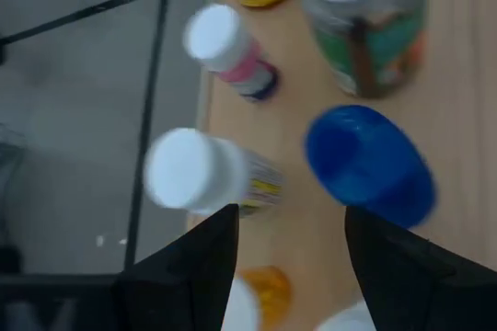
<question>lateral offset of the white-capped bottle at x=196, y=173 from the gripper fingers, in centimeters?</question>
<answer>4.8 centimeters left</answer>
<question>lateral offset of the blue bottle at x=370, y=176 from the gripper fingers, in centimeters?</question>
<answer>2.9 centimeters right</answer>
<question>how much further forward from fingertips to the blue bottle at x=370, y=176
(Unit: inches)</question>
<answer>0.5 inches</answer>
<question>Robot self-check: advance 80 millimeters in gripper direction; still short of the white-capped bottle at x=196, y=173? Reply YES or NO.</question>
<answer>NO</answer>
